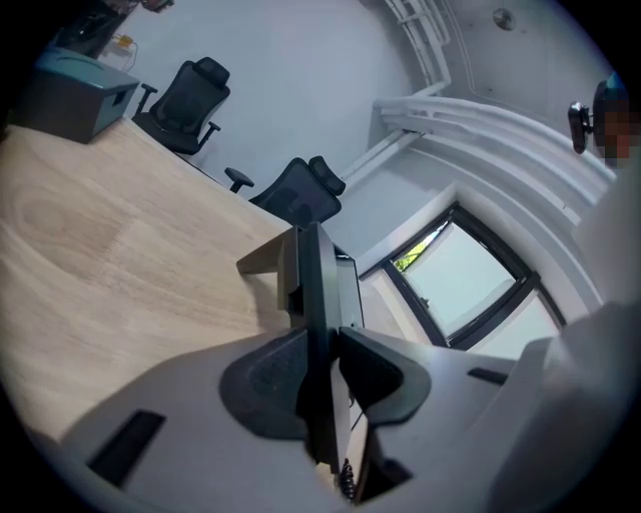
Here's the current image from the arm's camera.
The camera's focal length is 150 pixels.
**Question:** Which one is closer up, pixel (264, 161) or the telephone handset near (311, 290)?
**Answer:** The telephone handset near (311, 290).

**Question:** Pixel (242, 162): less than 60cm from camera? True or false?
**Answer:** False.

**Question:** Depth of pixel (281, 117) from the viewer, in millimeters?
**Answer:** 1059mm.

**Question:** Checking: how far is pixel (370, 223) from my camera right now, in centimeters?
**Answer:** 120.6cm.

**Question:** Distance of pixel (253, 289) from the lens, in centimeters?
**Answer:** 15.2cm.

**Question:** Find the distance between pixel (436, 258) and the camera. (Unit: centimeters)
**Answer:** 118.0cm.

